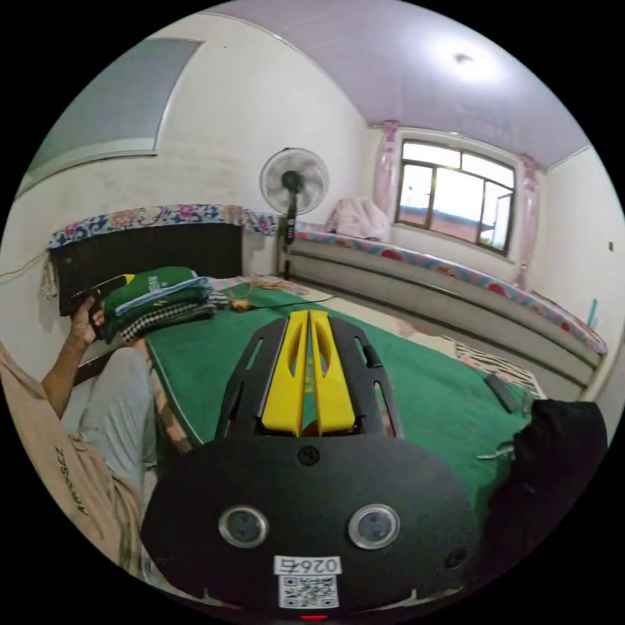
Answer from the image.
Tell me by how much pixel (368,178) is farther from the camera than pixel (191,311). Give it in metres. approximately 2.21 m
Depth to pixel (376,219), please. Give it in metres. approximately 2.66 m
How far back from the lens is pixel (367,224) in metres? approximately 2.57 m
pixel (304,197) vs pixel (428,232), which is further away pixel (428,232)
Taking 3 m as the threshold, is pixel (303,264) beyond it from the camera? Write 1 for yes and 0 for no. 0
